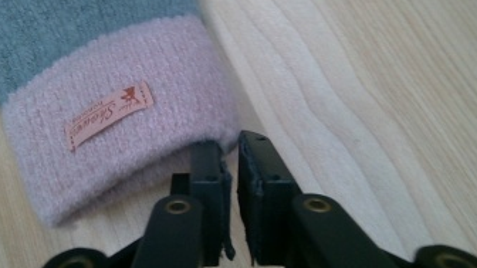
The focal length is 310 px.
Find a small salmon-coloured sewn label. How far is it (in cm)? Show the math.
Location: (131, 99)
Endpoints: (67, 136), (148, 89)
Span in pixels = sqrt((148 - 67)^2 + (136 - 89)^2) = 94 px
True span ≈ 3.7 cm
Depth = focal length * true span / span in pixels = 310 * 3.7 / 94 = 12.2 cm
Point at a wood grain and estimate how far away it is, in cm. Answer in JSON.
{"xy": [361, 46], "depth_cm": 14.5}
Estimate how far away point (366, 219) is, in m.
0.129
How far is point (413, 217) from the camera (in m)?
0.128
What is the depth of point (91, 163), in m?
0.117
